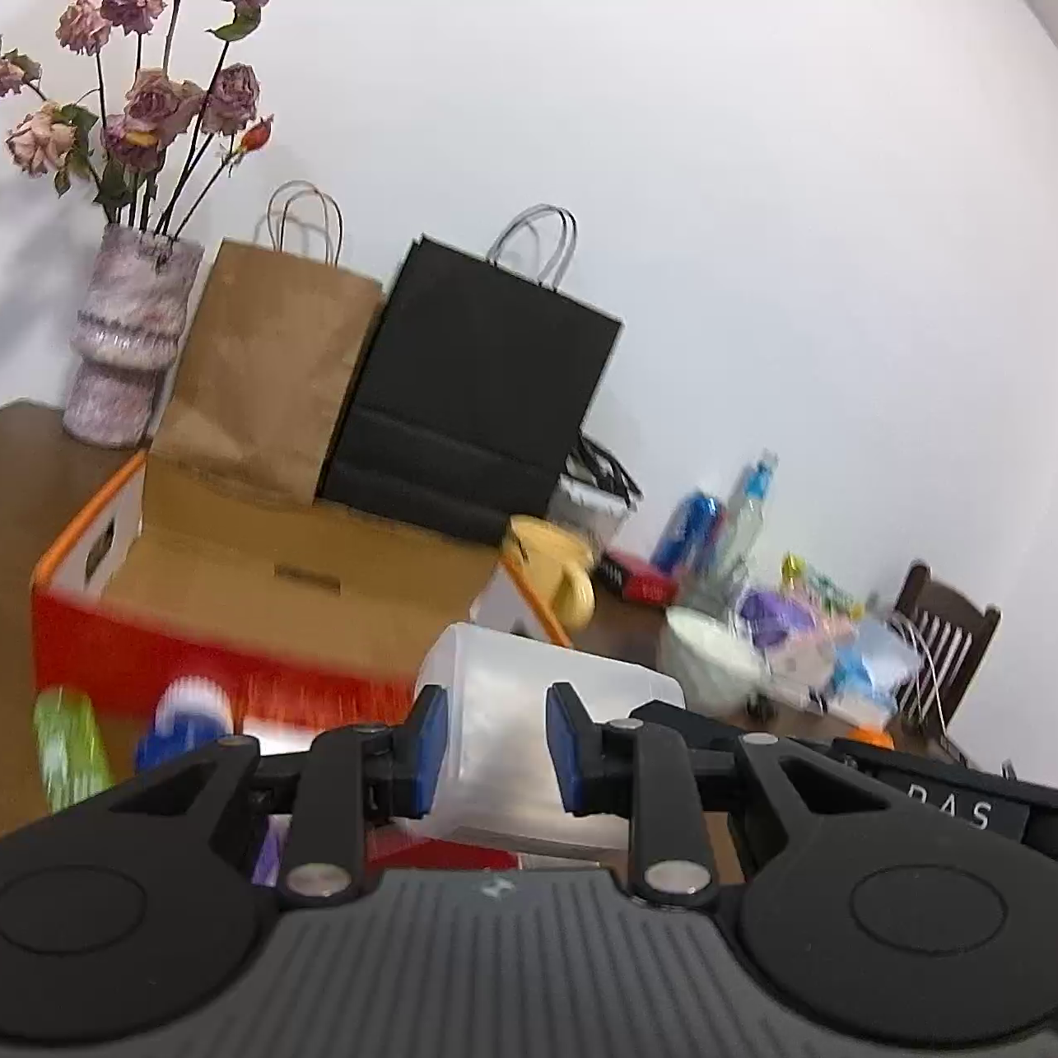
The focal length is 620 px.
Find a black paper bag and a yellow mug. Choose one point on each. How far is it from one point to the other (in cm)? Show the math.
Black paper bag: at (471, 388), depth ≈ 65.3 cm
Yellow mug: at (561, 569), depth ≈ 60.5 cm
Offset in the image plane ≈ 21.6 cm
Depth offset = 65.3 − 60.5 = 4.8 cm
Total distance = √(offset in the image plane² + depth offset²) = √(21.6² + 4.8²) = 22.1 cm
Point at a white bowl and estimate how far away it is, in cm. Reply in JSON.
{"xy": [710, 659], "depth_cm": 52.6}
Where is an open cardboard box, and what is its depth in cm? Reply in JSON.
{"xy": [273, 569], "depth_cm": 49.0}
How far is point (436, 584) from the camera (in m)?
0.541
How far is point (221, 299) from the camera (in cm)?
61.2
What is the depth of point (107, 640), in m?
0.249
